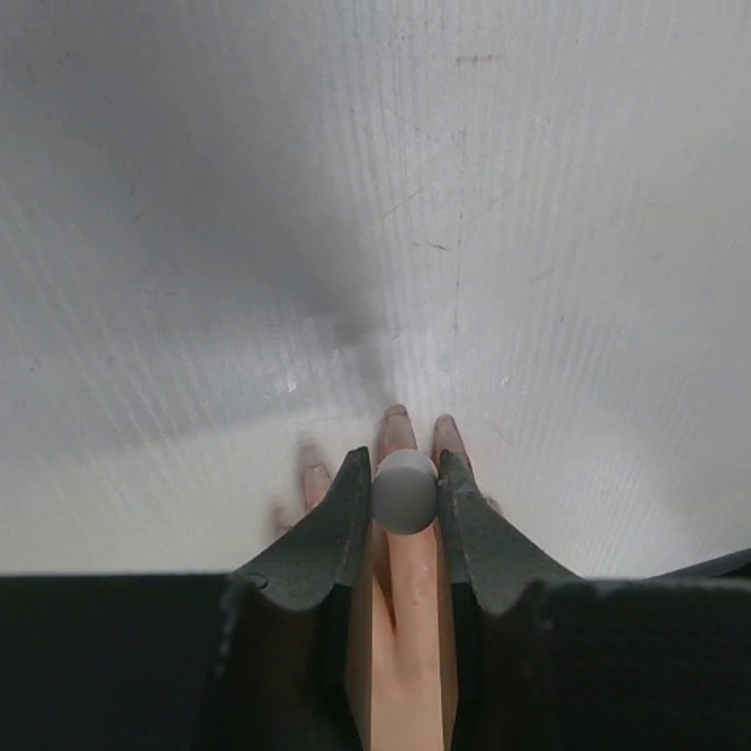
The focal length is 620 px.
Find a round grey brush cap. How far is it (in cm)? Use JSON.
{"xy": [402, 496], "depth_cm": 12.7}
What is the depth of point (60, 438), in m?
0.157
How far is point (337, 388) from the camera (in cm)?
17.2
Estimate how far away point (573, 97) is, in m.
0.133
